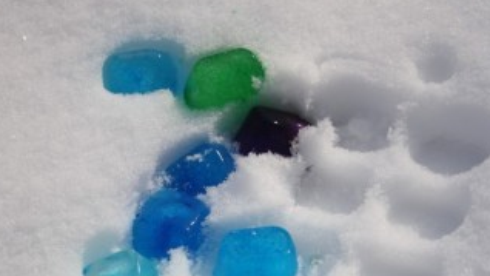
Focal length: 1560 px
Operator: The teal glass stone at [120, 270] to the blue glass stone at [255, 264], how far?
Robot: 4.2 cm
